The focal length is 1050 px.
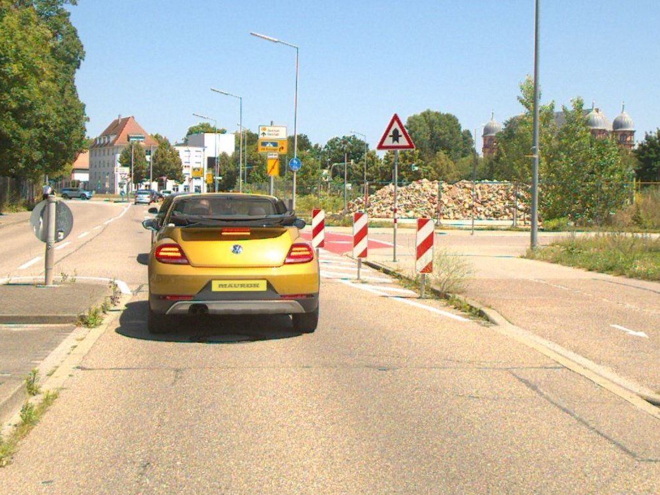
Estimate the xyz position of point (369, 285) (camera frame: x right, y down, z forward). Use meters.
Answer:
(0.64, 0.59, 17.01)

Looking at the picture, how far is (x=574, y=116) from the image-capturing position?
4666 cm

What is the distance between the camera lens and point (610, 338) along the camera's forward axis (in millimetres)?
10692

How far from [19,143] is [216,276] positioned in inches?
1461

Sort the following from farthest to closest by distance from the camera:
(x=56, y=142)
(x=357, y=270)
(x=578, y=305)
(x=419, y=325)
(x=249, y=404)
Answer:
1. (x=56, y=142)
2. (x=357, y=270)
3. (x=578, y=305)
4. (x=419, y=325)
5. (x=249, y=404)

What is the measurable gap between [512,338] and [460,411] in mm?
3583

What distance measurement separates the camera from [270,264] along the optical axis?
10143mm

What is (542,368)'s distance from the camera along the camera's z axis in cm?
917

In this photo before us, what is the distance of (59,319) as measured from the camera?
11.7 m

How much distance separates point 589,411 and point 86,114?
198 feet

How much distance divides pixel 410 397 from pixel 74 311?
18.1ft

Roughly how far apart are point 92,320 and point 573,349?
5135 mm

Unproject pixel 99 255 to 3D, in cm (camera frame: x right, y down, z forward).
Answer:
(-506, 18, 2305)

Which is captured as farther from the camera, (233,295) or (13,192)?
(13,192)

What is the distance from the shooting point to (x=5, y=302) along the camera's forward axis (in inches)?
506

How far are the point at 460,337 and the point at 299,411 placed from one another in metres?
3.91

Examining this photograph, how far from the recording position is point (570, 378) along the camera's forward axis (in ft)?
28.5

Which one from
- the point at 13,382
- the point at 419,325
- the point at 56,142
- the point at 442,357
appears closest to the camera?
the point at 13,382

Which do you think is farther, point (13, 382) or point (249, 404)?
point (13, 382)

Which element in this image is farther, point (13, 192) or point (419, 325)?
point (13, 192)

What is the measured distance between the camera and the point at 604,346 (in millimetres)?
10344

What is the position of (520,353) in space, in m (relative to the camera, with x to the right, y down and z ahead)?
(1.77, 0.93, 9.87)

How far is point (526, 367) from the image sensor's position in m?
9.25
